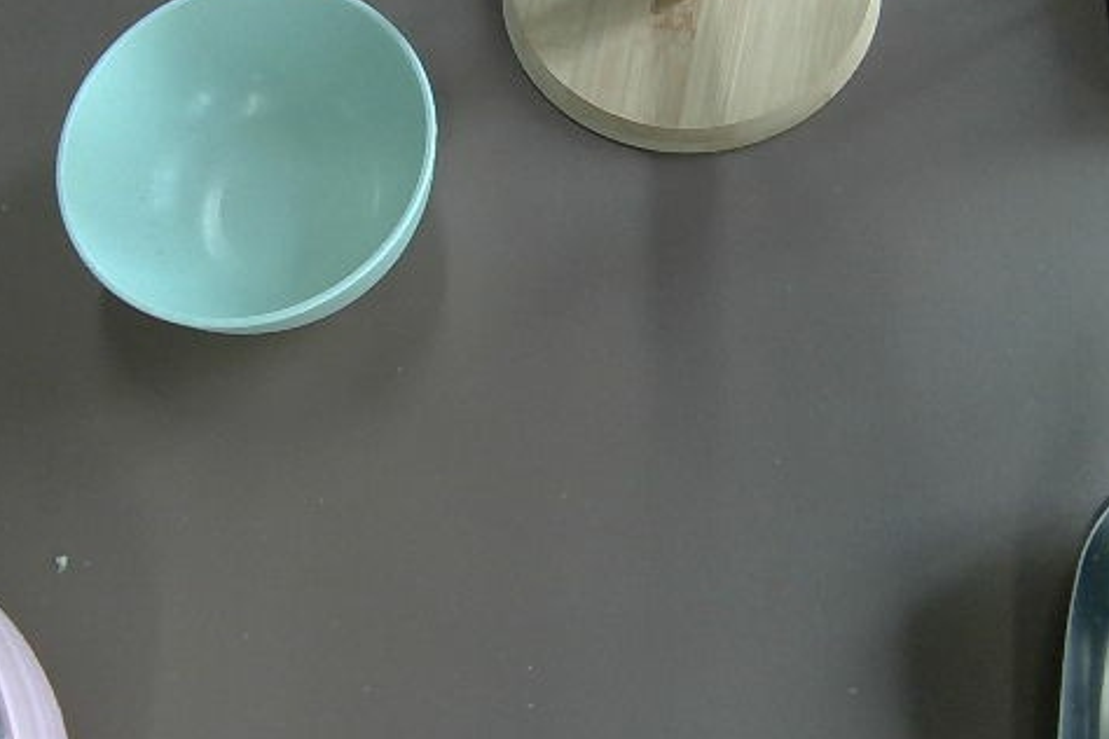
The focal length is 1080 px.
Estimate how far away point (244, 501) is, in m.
0.393
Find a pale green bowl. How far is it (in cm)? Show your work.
Pixel: (246, 148)
Opposite edges: (59, 154), (434, 154)
Span in the image = 434 - 59 = 375 px
True span ≈ 13.4 cm
Distance = focal length × true span / span in the image = 1080 × 13.4 / 375 = 38.6 cm
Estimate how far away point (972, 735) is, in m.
0.345
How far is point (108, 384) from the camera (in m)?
0.413
